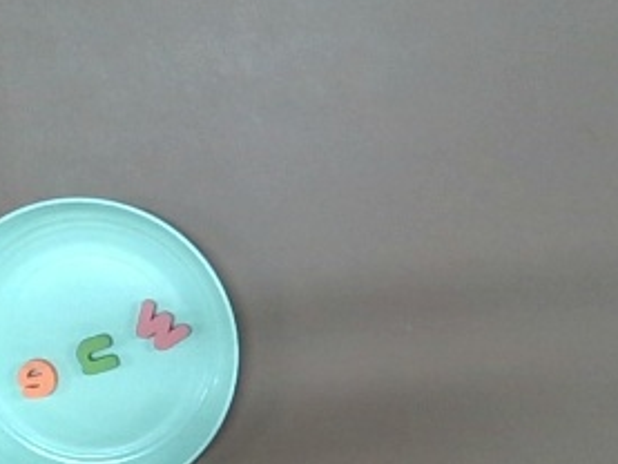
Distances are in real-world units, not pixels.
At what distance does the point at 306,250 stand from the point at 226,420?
12.5 cm

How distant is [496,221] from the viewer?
22.36 inches

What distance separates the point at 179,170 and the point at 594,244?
271mm

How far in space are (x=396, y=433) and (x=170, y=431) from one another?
150mm

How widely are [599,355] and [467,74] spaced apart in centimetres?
20.3

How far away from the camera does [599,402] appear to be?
1.905 feet

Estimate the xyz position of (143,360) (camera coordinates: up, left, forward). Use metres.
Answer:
(-0.085, 0.109, 0.559)

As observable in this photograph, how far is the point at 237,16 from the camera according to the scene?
0.549 meters

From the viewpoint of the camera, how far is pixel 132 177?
0.554m

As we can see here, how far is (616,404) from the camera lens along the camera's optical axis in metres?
0.581

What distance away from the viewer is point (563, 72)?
1.846 feet

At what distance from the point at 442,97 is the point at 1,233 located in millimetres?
292

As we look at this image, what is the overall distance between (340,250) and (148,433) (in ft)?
0.575

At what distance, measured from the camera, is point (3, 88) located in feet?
1.790

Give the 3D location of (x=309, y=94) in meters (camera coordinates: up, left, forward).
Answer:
(0.086, 0.001, 0.556)

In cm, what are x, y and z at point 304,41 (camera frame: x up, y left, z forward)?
(11.9, 0.4, 55.3)

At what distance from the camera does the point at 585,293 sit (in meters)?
0.574

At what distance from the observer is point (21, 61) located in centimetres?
54.5
